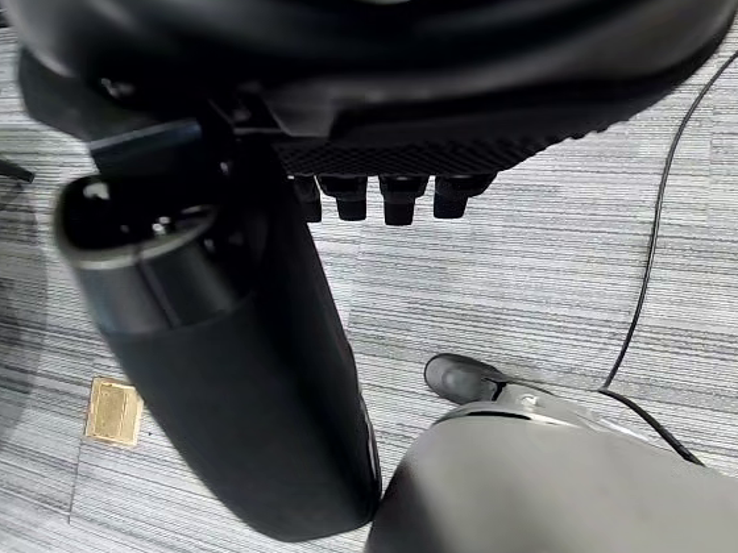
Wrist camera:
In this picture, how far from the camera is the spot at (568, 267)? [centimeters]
59.6 centimeters
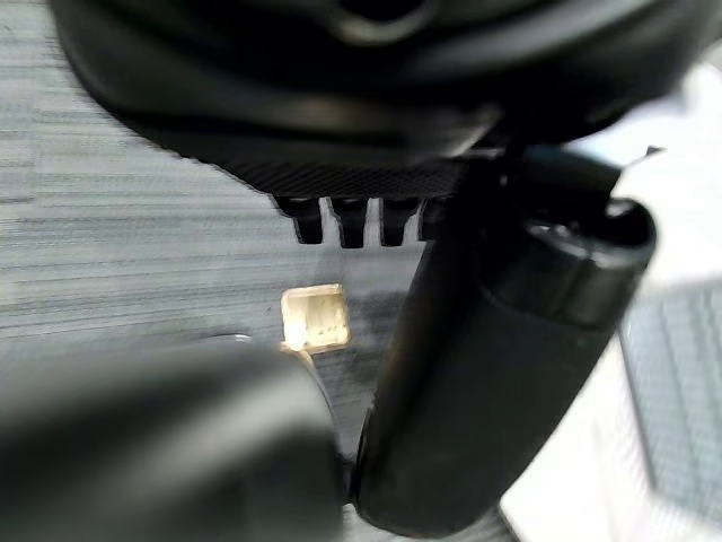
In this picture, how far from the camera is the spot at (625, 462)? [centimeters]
33.5 centimeters
